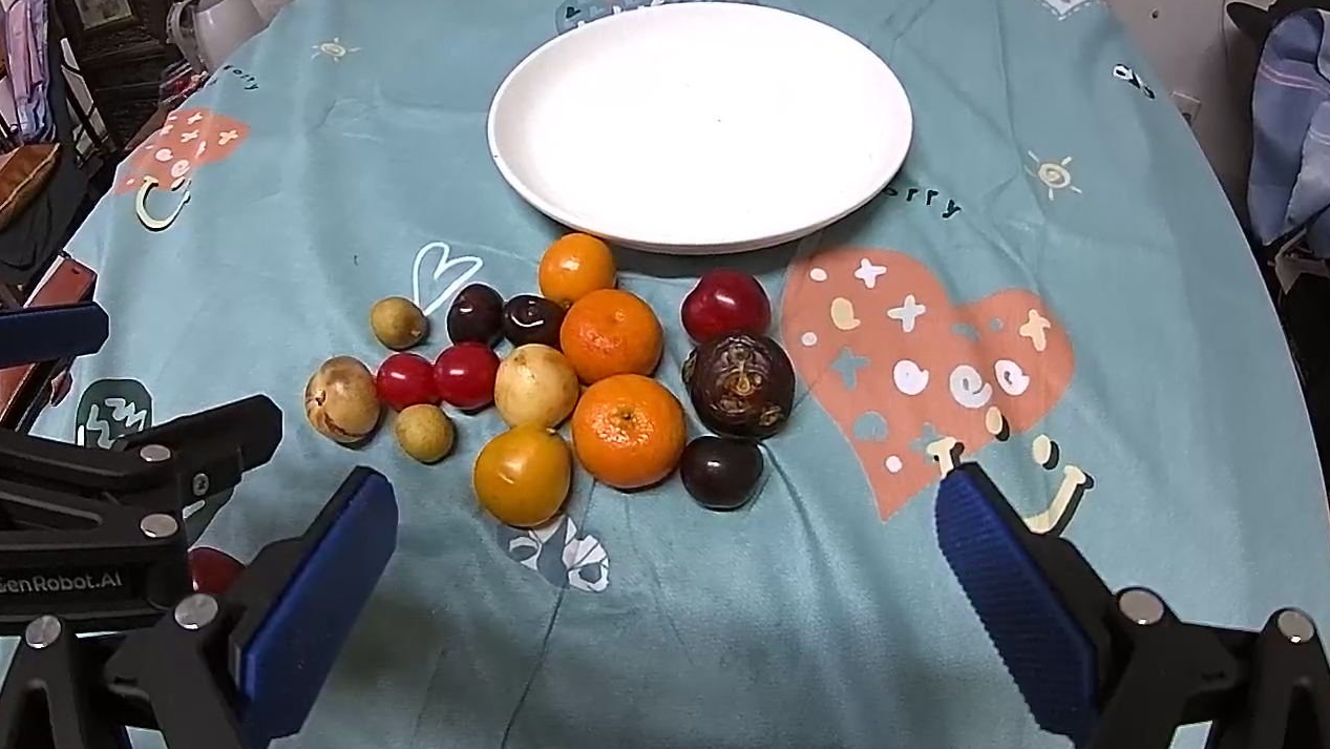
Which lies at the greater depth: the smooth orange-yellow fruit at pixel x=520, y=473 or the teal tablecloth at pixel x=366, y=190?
The teal tablecloth
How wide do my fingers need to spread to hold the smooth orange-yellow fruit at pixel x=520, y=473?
3.9 cm
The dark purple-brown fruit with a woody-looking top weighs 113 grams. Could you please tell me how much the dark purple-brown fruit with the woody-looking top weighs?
It weighs 113 grams.
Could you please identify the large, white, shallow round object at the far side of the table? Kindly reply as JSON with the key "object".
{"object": "plate"}
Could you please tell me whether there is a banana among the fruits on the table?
No, there is no banana among the fruits.
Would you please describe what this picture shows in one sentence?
An assortment of small round fruits in orange, red, beige and dark purple sits on a patterned teal tablecloth in front of an empty white plate, with black and blue gripper parts at the edges of the view.
